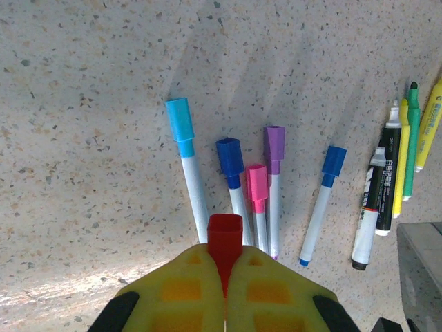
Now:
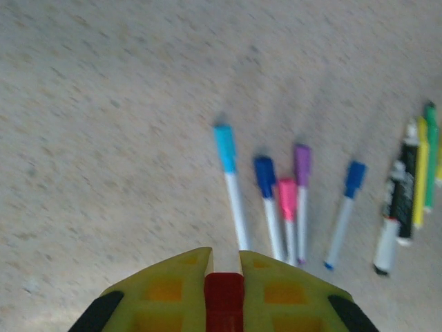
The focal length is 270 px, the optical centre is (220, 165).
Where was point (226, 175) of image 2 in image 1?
[183, 159]
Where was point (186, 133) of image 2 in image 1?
[130, 107]
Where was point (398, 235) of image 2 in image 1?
[377, 226]
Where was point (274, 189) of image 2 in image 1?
[241, 175]
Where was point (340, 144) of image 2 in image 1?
[317, 126]
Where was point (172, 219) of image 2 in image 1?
[114, 214]
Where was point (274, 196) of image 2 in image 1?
[241, 184]
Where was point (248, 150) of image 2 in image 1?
[210, 130]
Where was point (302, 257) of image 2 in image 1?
[275, 252]
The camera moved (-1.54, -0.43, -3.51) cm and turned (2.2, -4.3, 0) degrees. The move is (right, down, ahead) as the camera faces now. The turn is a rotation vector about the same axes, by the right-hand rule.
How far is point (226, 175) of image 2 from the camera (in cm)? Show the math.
In image 1: (183, 159)
Lens distortion: small
With the camera's turn undone = (183, 159) rotated by (-2.2, 4.3, 0) degrees = (203, 169)
Parallax in x = 203 - 226 = -23 px
Pixels from centre = 203 - 220 = -17 px
Depth = (focal length · move right - pixels from centre · move ahead) / parallax = (270 · (-1.54) - (-17) · (-3.51)) / (-23) = (-415.8 - 59.67) / (-23) = -475.47 / (-23) = 20.7 cm
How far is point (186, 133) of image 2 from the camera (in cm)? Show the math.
In image 1: (130, 107)
Lens distortion: small
With the camera's turn undone = (130, 107) rotated by (-2.2, 4.3, 0) degrees = (153, 119)
Parallax in x = 153 - 186 = -33 px
Pixels from centre = 153 - 220 = -67 px
Depth = (focal length · move right - pixels from centre · move ahead) / parallax = (270 · (-1.54) - (-67) · (-3.51)) / (-33) = (-415.8 - 235.17) / (-33) = -650.97 / (-33) = 19.7 cm
